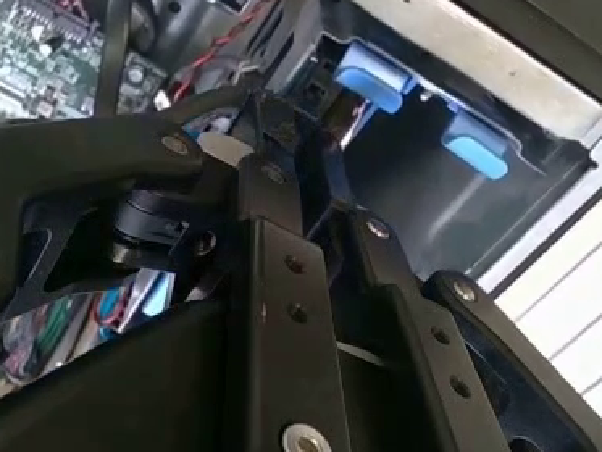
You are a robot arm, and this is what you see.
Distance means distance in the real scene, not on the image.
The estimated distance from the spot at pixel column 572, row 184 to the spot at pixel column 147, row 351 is 11.4 cm.
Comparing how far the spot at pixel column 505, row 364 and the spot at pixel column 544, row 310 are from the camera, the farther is the spot at pixel column 544, row 310.
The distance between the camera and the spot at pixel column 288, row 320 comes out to 8.2 cm.
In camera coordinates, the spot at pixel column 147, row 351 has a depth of 7.6 cm.
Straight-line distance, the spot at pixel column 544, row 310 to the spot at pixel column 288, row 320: 34.5 cm.
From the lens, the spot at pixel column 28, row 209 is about 8.1 cm away.
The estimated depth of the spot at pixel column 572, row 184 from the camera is 15.2 cm.
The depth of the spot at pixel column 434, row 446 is 7.7 cm.
